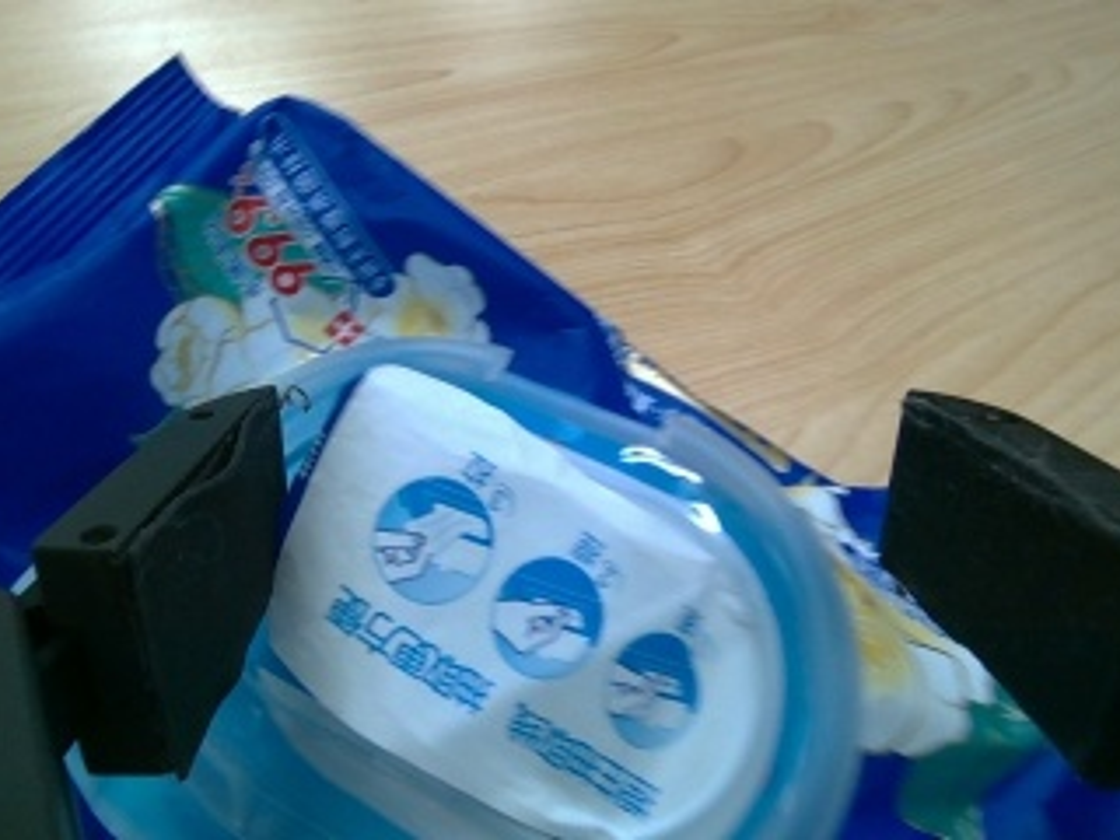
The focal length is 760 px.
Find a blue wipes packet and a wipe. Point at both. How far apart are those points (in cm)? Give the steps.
Blue wipes packet: at (225, 250), depth ≈ 10.7 cm
Wipe: at (519, 621), depth ≈ 9.0 cm
Difference in the image plane ≈ 6.3 cm
Depth difference = 10.7 − 9.0 = 1.7 cm
Total distance = √(difference in the image plane² + depth difference²) = √(6.3² + 1.7²) = 6.5 cm
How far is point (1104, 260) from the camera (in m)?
0.245
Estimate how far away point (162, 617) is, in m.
0.066
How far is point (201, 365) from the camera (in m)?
0.105
